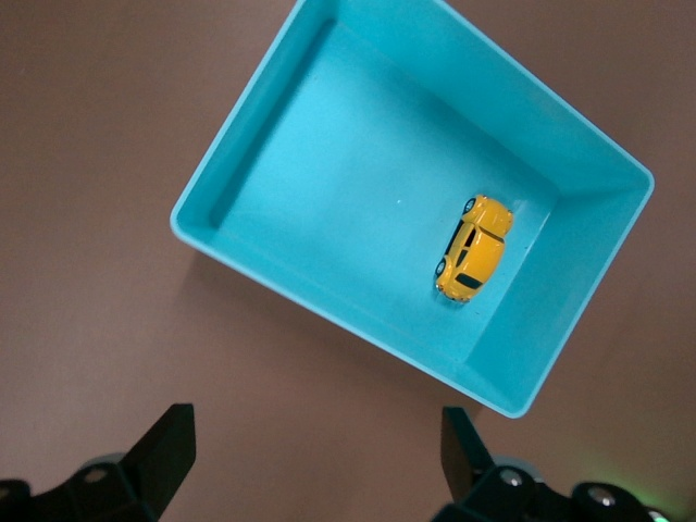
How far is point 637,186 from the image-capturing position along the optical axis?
0.36 metres

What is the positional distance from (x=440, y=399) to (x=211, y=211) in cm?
29.9

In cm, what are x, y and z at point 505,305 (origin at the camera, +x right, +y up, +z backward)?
(16.2, -4.4, -44.1)

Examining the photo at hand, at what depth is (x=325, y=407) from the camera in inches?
16.48

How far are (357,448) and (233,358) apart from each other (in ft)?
0.52

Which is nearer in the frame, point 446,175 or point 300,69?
point 300,69

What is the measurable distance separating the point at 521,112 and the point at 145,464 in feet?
1.23

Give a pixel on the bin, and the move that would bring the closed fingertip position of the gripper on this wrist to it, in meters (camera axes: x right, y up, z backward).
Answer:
(348,163), offset (0.009, 0.154, -0.235)

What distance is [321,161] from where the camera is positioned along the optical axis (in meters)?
0.39

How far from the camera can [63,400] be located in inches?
14.42

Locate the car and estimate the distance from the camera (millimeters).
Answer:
[473, 248], 395 millimeters

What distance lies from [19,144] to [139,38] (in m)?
0.13

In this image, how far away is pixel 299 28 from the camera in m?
0.31

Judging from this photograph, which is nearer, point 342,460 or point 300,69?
point 300,69

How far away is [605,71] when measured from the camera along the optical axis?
44.3cm

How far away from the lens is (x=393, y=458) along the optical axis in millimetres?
440

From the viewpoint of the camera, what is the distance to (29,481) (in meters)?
0.37

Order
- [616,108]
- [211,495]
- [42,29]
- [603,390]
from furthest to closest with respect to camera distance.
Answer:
[603,390]
[616,108]
[211,495]
[42,29]

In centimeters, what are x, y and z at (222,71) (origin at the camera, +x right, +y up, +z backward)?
(-11.2, 16.8, -36.6)
